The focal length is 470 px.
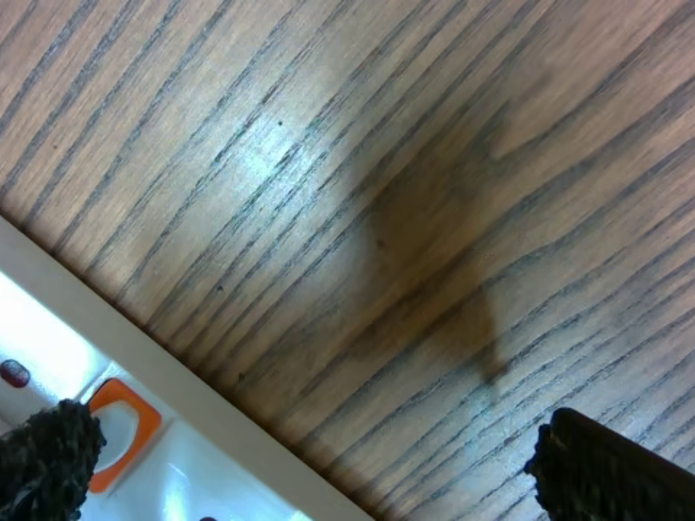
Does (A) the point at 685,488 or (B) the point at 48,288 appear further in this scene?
(B) the point at 48,288

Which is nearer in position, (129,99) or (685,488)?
(685,488)

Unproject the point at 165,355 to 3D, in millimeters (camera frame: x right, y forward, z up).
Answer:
(-45, 114, -24)

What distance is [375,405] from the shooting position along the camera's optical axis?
0.392 ft

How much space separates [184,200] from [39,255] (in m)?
0.038

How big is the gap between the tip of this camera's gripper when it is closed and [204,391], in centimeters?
3.6

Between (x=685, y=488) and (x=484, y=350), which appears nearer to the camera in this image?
(x=685, y=488)

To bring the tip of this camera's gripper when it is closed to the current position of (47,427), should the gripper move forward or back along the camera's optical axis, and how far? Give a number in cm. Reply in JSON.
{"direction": "back", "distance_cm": 1.8}

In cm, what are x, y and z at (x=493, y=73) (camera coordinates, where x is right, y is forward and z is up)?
(3.1, 10.3, 4.1)

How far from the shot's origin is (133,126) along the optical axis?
4.22 inches

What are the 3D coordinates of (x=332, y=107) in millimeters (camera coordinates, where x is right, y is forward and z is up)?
(-4, 105, 34)

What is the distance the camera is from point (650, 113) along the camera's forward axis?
103 millimetres

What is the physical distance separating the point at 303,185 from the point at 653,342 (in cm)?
9.0

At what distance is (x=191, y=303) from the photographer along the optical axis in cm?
11.6

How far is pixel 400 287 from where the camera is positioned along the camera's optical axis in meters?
0.113

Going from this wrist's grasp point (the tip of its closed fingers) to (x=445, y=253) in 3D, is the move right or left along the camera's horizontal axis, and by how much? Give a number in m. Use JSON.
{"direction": "right", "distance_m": 0.028}

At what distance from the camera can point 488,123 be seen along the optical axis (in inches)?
4.14

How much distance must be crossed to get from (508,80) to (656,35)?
31 mm

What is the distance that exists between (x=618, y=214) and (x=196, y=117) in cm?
9.8

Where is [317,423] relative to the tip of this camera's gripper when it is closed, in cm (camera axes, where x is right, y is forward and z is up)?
(-0.2, 2.6, -0.8)

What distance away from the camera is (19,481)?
70mm

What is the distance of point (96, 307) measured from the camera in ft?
0.360

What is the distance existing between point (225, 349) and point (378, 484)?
0.176ft

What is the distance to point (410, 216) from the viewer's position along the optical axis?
0.360 ft
